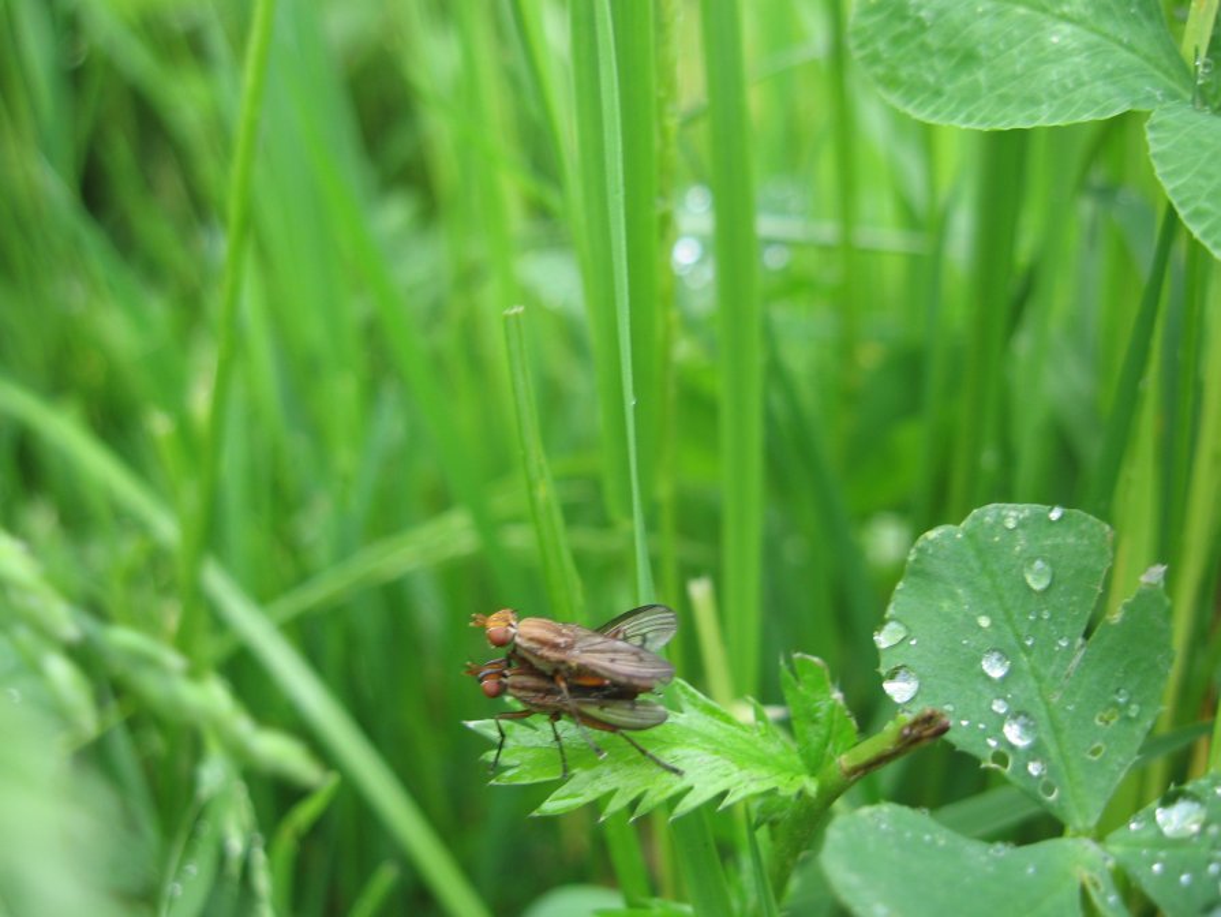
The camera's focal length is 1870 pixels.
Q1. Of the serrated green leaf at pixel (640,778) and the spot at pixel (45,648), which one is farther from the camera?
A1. The spot at pixel (45,648).

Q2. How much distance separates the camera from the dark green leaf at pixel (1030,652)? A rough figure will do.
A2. 8 centimeters.

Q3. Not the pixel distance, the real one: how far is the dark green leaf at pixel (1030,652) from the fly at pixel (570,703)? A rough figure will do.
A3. 2 centimeters.

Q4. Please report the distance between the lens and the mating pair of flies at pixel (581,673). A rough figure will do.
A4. 9 centimeters.

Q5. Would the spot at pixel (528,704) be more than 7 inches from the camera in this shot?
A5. No.

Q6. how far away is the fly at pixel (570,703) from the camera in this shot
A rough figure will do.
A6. 8 centimeters.

